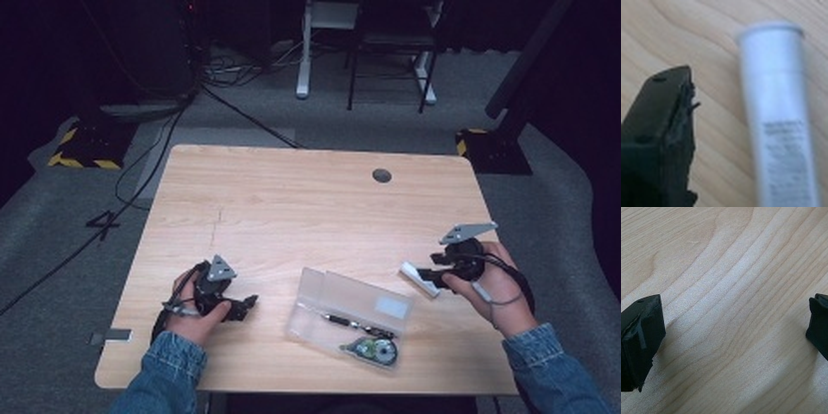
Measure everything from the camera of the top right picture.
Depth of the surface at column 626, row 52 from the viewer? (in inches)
7.3

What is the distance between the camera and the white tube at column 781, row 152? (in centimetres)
15.2

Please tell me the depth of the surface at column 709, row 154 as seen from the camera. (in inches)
6.8

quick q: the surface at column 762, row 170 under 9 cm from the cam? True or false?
false

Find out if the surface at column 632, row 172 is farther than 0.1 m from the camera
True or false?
false

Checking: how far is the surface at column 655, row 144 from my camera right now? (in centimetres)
7.4

